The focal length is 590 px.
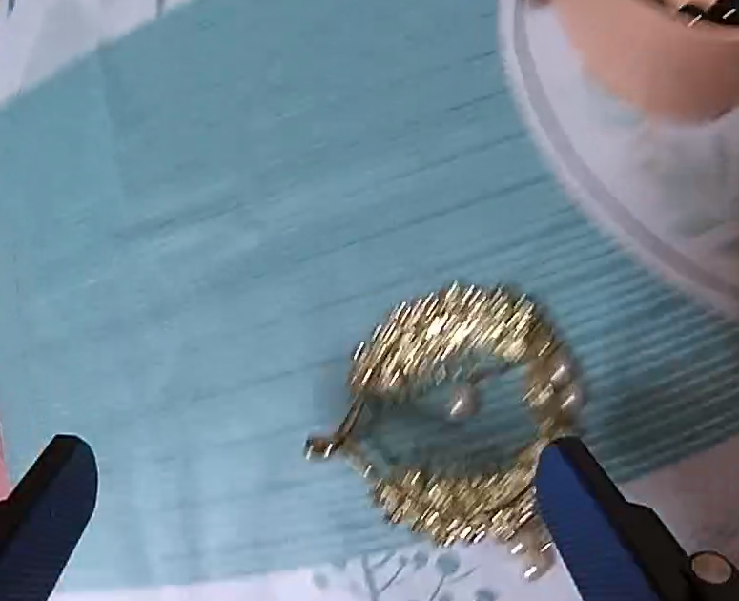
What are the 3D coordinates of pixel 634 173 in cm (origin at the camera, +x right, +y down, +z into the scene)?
(8.4, -3.9, 16.9)

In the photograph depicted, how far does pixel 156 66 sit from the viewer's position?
221 millimetres

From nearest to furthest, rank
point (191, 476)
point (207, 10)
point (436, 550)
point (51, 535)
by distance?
point (51, 535), point (436, 550), point (191, 476), point (207, 10)

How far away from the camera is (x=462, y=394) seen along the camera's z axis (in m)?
0.166

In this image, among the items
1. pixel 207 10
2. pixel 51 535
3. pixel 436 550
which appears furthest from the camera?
pixel 207 10

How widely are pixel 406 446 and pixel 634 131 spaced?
0.122m

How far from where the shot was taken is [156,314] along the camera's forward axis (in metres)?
0.195

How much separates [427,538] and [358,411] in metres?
0.043

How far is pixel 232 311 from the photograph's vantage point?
7.42 inches

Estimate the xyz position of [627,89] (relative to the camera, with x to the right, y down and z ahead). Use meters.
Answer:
(0.084, -0.066, 0.167)

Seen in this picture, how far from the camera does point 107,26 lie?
236 mm

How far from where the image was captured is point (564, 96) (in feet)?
0.586

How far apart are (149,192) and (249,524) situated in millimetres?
125

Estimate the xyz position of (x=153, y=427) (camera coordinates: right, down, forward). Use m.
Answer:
(-0.073, 0.044, 0.186)

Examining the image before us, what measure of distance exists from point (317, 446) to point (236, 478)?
3.4 cm

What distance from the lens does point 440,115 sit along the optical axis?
0.187m

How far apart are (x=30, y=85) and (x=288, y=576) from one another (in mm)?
250

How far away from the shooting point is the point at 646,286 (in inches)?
6.33

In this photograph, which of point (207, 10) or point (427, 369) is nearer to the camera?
point (427, 369)

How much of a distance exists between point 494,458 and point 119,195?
16.5cm

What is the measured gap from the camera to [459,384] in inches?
6.56

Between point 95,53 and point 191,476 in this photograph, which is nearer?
point 191,476

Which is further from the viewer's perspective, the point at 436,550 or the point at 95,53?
the point at 95,53
